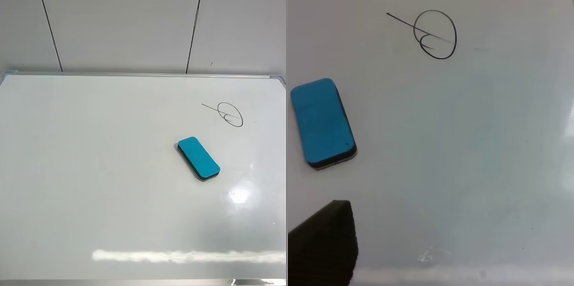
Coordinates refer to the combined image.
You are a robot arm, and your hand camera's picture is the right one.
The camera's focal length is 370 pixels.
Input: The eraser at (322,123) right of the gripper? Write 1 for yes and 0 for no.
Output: 0
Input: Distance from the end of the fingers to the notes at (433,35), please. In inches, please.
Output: 17.3in
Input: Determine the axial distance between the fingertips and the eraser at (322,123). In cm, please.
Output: 29.1cm
